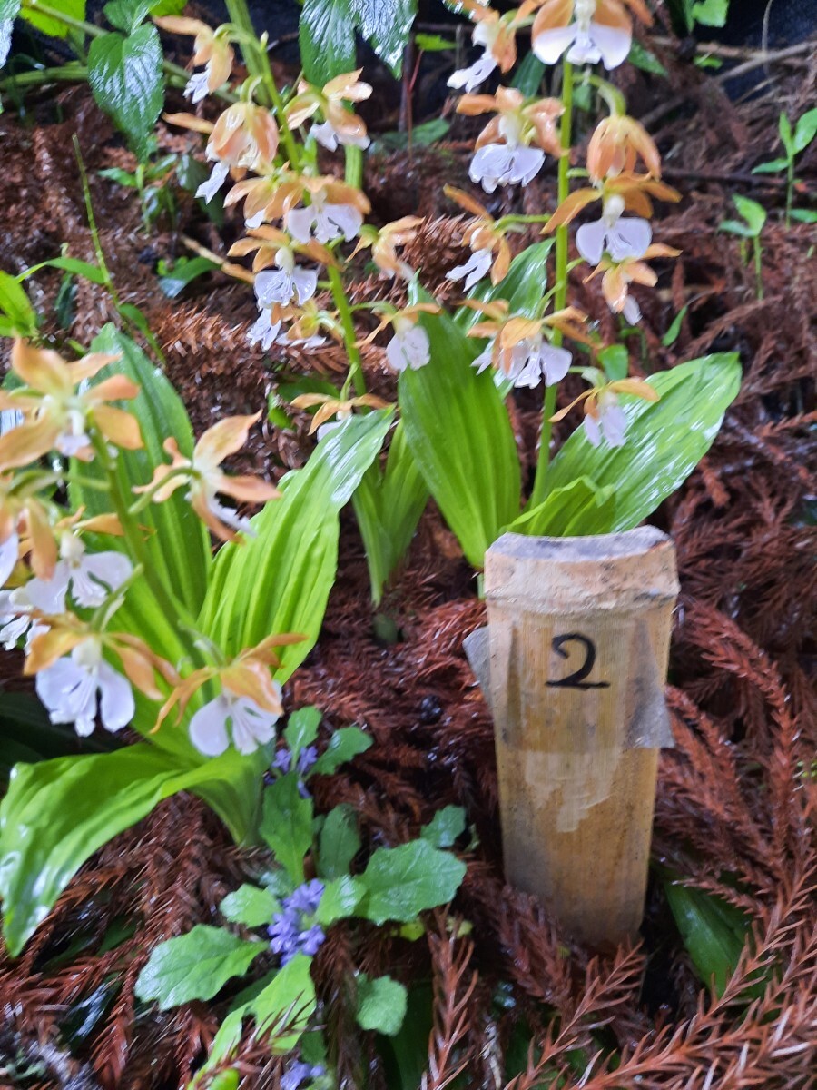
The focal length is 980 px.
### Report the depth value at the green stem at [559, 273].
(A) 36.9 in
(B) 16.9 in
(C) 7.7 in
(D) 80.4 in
B

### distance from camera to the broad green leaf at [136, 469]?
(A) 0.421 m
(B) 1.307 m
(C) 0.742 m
A

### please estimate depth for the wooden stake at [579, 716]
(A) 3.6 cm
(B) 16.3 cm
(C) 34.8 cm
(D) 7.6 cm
C

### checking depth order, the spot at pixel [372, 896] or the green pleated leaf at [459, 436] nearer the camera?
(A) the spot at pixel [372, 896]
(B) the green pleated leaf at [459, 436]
A

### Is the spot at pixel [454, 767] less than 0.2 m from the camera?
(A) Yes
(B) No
B

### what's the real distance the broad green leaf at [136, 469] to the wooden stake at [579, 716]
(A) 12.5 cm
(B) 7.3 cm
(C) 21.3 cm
C

